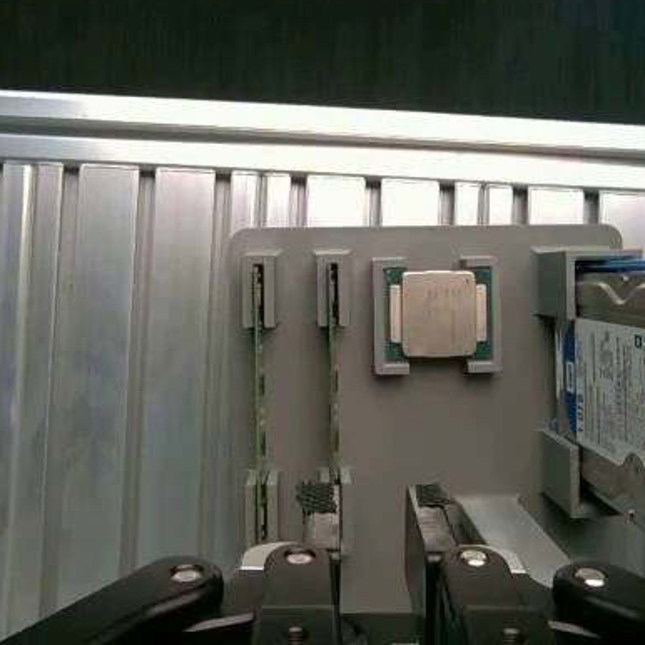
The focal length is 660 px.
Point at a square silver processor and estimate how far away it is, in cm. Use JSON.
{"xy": [440, 309], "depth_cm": 33.0}
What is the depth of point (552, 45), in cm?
125.6
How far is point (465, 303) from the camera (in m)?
0.33
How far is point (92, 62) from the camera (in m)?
1.19
